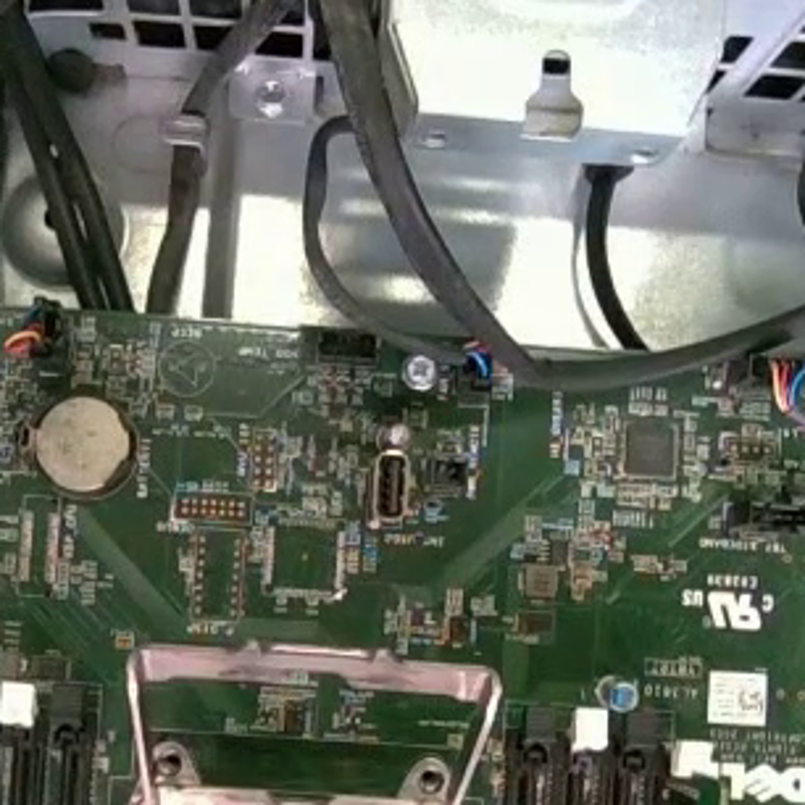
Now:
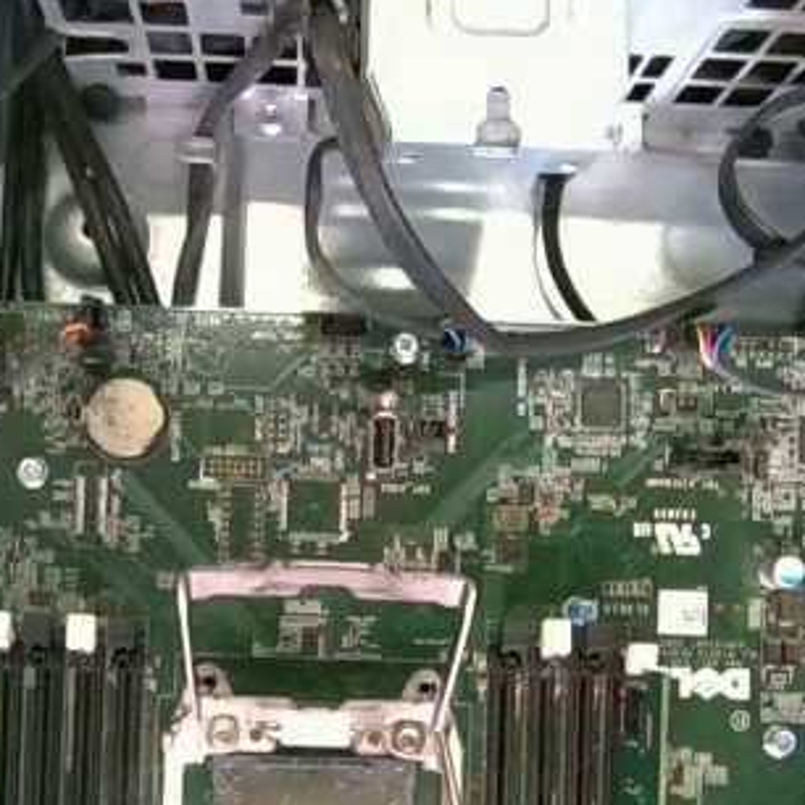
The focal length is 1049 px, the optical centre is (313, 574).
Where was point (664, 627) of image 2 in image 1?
[715, 715]
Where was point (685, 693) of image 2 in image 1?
[737, 794]
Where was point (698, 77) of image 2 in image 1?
[779, 65]
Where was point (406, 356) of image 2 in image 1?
[421, 383]
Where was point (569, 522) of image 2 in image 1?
[607, 586]
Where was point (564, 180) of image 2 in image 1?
[616, 178]
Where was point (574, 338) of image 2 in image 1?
[621, 368]
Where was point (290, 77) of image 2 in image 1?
[295, 48]
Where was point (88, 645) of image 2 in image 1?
[26, 719]
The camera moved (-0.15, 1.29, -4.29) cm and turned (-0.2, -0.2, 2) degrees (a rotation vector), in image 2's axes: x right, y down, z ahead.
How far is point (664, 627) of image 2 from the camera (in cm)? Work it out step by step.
Same point in image 1: (715, 715)
Lens distortion: small
With the camera's turn undone = (715, 715) rotated by (0.2, 0.2, -2) degrees = (724, 697)
Disparity in y = 697 − 627 = 70 px
Pixels from centre = 697 − 574 = 123 px
Depth = (focal length × move down − pixels from centre × move ahead) / disparity = (1049 × 1.29 − 123 × (-4.29)) / 70 = (1353.21 − (-527.67)) / 70 = 1880.88 / 70 = 26.9 cm
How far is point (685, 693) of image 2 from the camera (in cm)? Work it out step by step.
Same point in image 1: (737, 794)
Lens distortion: small
With the camera's turn undone = (737, 794) rotated by (0.2, 0.2, -2) degrees = (748, 775)
Disparity in y = 775 − 693 = 82 px
Pixels from centre = 775 − 574 = 201 px
Depth = (focal length × move down − pixels from centre × move ahead) / disparity = (1049 × 1.29 − 201 × (-4.29)) / 82 = (1353.21 − (-862.29)) / 82 = 2215.5 / 82 = 27.0 cm
